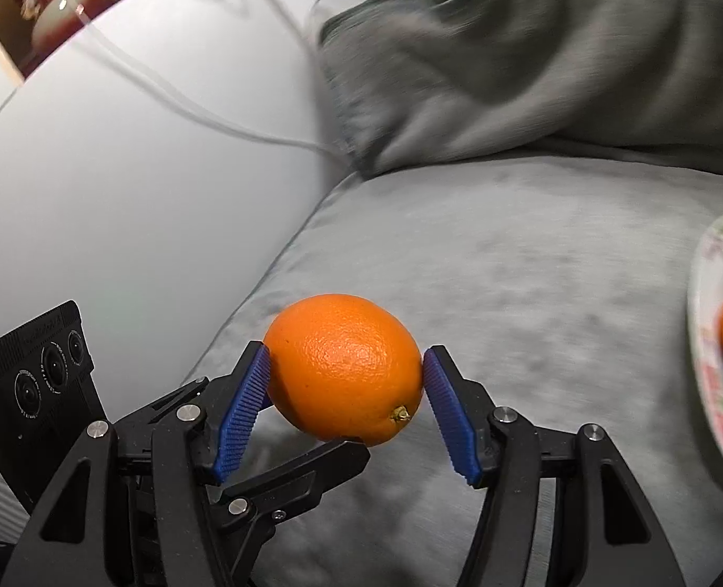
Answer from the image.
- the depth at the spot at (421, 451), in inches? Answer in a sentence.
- The range from the camera to the spot at (421, 451) is 6.8 in.
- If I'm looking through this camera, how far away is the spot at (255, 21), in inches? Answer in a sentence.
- From the viewpoint of this photo, the spot at (255, 21) is 11.1 in away.
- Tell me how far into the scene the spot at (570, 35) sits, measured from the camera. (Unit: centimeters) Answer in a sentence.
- Along the camera's viewing axis, the spot at (570, 35) is 15.4 cm out.
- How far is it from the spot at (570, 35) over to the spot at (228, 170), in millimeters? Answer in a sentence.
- A string stretched from the spot at (570, 35) to the spot at (228, 170) would measure 378 mm.
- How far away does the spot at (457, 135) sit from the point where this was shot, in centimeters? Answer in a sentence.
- The spot at (457, 135) is at a depth of 29.9 cm.
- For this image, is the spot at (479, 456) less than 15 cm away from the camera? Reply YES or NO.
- YES
